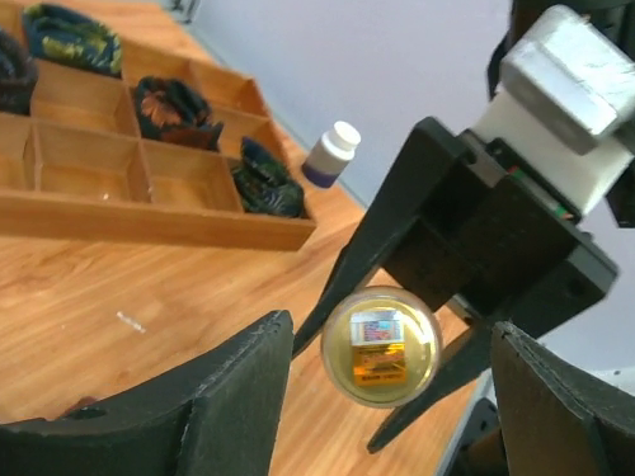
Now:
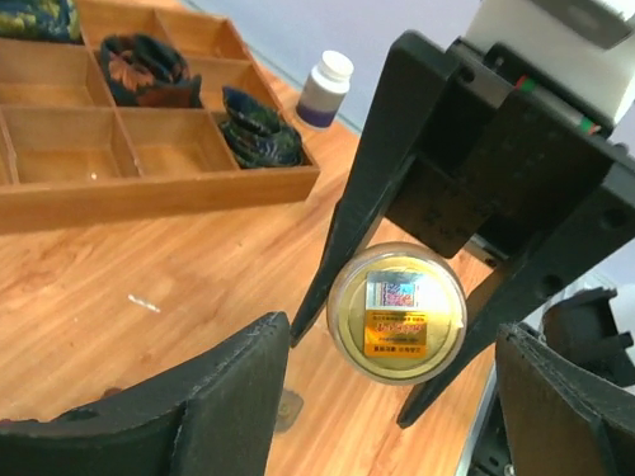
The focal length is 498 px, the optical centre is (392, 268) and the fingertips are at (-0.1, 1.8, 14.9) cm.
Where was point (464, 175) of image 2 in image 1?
[456, 239]
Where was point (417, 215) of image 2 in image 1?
[410, 269]
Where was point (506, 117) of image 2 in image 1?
[497, 195]
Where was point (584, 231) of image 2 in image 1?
[549, 297]
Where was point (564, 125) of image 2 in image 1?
[543, 208]
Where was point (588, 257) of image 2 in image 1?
[550, 318]
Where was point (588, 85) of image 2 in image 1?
[566, 181]
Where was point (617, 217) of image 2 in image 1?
[577, 288]
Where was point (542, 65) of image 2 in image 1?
[531, 160]
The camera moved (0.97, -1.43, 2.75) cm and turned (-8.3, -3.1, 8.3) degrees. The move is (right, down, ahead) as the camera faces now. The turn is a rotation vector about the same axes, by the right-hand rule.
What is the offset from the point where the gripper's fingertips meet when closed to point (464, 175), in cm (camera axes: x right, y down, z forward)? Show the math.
In image 1: (456, 239)
Lens distortion: small
With the camera's turn undone = (456, 239) rotated by (8.3, 3.1, -8.3) degrees = (475, 154)
Parallax in y = 154 − 175 = -21 px
Pixels from centre = 154 − 268 = -114 px
Depth = (focal length × move down − pixels from centre × move ahead) / parallax = (498 × (-1.43) − (-114) × 2.75) / (-21) = (-712.14 − (-313.5)) / (-21) = -398.64 / (-21) = 19.0 cm
Right of the camera = (x − centre x) × depth / focal length = (464 − 392) × 19.0 / 498 = 2.7 cm
Down from the camera = (y − centre y) × depth / focal length = (175 − 268) × 19.0 / 498 = -3.5 cm
Offset = (right, down, depth) − fingertips = (2.7, -3.5, 19.0) − (-0.1, 1.8, 14.9) = (2.8, -5.3, 4.1) cm
If I closed now, would that point be between the fingertips? no
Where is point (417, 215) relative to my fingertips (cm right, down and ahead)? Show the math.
In image 1: (410, 269)
Lens distortion: small
With the camera's turn undone = (410, 269) rotated by (8.3, 3.1, -8.3) degrees = (432, 192)
Parallax in y = 192 − 215 = -23 px
Pixels from centre = 192 − 268 = -76 px
Depth = (focal length × move down − pixels from centre × move ahead) / parallax = (498 × (-1.43) − (-76) × 2.75) / (-23) = (-712.14 − (-209)) / (-23) = -503.14 / (-23) = 21.9 cm
Right of the camera = (x − centre x) × depth / focal length = (417 − 392) × 21.9 / 498 = 1.1 cm
Down from the camera = (y − centre y) × depth / focal length = (215 − 268) × 21.9 / 498 = -2.3 cm
Offset = (right, down, depth) − fingertips = (1.1, -2.3, 21.9) − (-0.1, 1.8, 14.9) = (1.2, -4.1, 7.0) cm
If I closed now, would that point be between the fingertips? no
